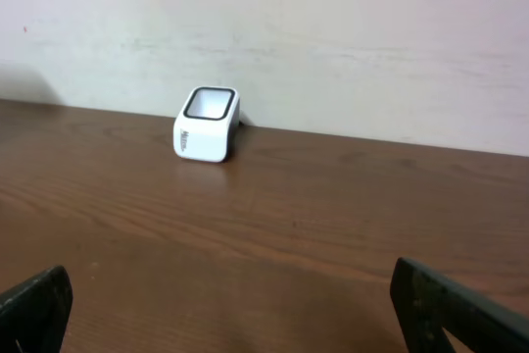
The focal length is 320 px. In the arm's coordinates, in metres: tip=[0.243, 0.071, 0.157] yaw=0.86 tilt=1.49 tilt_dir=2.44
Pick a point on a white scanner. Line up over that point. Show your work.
White scanner: pixel (206, 124)
Spot straight below the gripper: below the picture
Offset right in the picture: about -0.036 m
Offset up in the picture: about 0.388 m
Picture right, in the arm's axes = (cos(yaw), sin(yaw)) = (cos(0.86), sin(0.86)) = (0.652, 0.758)
Picture up, in the arm's axes = (-sin(yaw), cos(yaw)) = (-0.758, 0.652)
Move = offset right * picture right + offset up * picture up = -0.036 * (0.652, 0.758) + 0.388 * (-0.758, 0.652) = (-0.318, 0.226) m
Target = tip + move = (0.243, 0.071) + (-0.318, 0.226) = (-0.075, 0.297) m
Length of the move = sqrt((-0.318)^2 + 0.226^2) = 0.390 m
Lined up before the move (within 0.02 m)? 0.390 >= 0.02, so no
